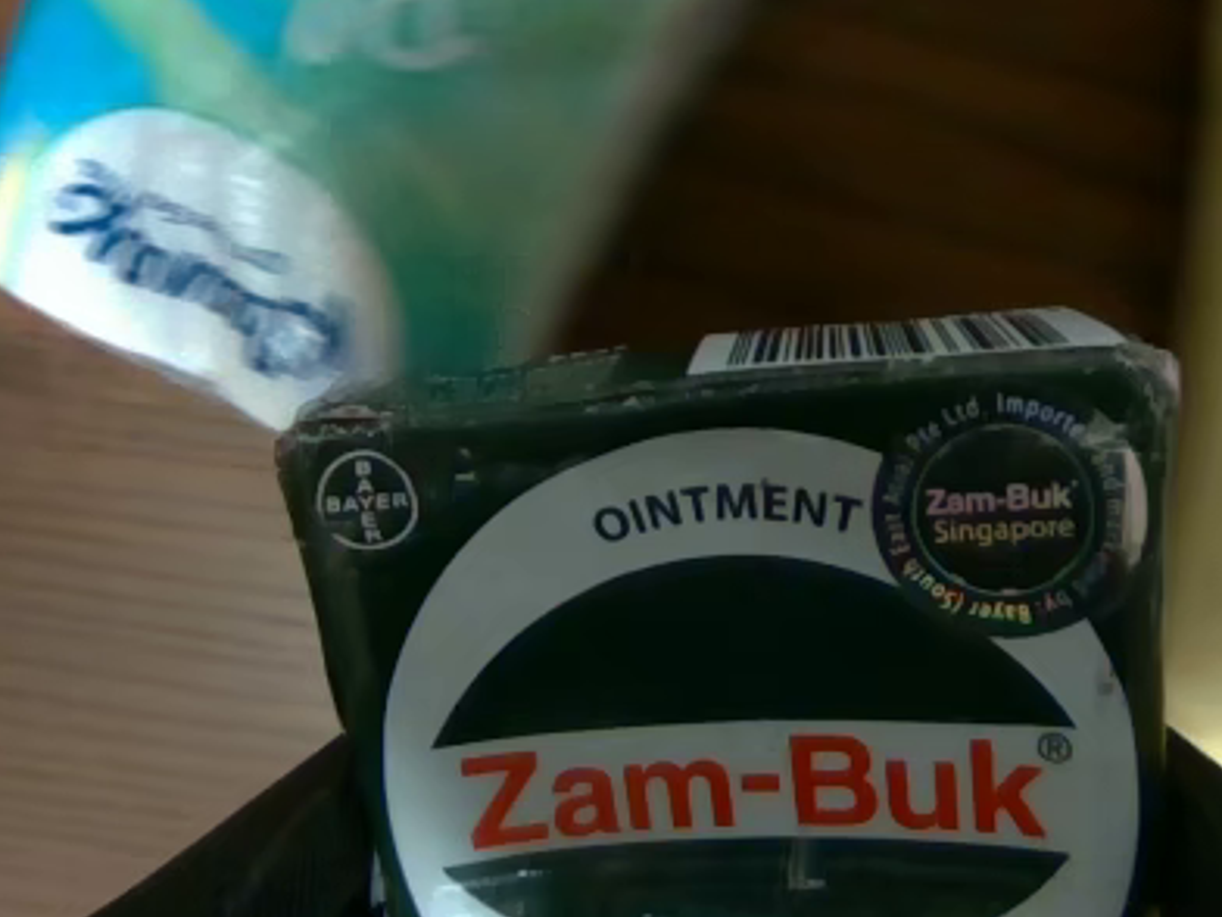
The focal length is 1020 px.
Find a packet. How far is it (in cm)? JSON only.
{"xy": [740, 597], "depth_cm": 7.1}
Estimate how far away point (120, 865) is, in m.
0.143
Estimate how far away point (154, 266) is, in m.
0.091
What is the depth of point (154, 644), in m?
0.134
